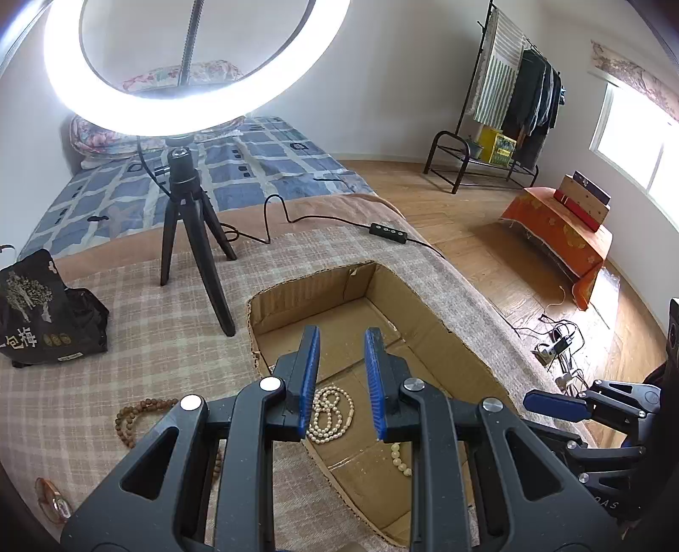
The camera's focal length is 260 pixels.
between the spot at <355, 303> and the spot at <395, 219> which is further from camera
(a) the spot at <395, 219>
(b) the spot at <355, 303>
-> a
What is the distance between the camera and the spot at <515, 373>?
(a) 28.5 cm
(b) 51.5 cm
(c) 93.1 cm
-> a
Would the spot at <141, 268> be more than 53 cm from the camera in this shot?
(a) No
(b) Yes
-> a
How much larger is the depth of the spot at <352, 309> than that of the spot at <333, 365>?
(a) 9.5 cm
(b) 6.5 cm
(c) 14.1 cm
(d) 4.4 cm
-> b
